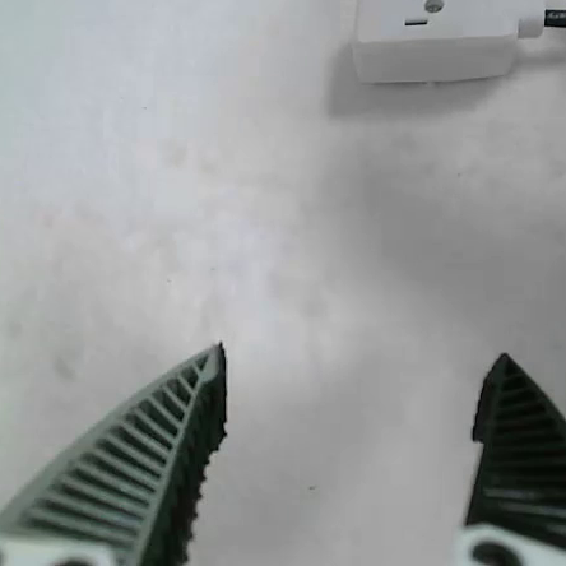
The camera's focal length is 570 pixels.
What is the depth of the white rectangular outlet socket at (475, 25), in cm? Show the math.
Actual size ≈ 5.6 cm
Edge pixels: (354, 29), (542, 24)
Apparent size = √((542 − 354)² + (29 − 24)²) = 188 px
Distance from the camera = focal length × actual size ÷ apparent size = 570 × 5.6 ÷ 188 = 17.0 cm
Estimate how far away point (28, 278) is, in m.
0.216
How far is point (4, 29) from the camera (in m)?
0.270
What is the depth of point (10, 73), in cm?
25.8
